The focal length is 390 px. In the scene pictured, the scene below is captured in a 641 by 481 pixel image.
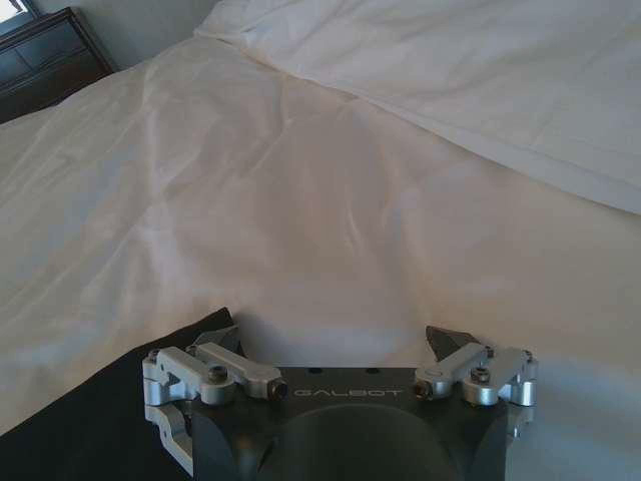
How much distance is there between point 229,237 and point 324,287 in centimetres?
10.1

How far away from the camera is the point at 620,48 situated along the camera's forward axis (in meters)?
0.191

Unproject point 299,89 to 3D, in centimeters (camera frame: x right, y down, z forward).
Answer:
(-2.1, -21.4, 54.2)

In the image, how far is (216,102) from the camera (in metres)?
0.570

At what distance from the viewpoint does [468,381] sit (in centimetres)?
11.9

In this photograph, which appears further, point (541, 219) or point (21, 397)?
point (21, 397)

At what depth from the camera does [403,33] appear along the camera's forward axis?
1.082 feet

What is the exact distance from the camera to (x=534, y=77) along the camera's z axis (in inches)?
8.58

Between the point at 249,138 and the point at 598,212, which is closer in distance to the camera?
the point at 598,212

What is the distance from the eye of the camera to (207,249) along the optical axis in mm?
300

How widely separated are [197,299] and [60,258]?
22.2cm

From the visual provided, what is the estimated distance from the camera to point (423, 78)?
30.2 centimetres

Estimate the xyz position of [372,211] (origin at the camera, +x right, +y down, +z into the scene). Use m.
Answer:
(0.038, -0.022, 0.264)

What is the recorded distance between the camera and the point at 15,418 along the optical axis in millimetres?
244

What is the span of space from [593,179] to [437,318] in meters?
0.098

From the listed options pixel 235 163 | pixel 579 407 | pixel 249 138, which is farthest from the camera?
pixel 249 138

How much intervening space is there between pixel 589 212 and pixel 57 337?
35.7cm

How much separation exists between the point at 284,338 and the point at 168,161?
33.4cm

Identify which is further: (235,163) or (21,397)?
(235,163)

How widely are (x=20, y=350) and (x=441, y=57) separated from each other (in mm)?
384

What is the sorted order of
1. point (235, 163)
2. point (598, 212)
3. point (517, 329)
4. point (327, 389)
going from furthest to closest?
point (235, 163) → point (598, 212) → point (517, 329) → point (327, 389)

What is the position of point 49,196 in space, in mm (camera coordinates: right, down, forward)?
(-354, -63, 519)

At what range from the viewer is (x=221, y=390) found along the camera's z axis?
11.3cm
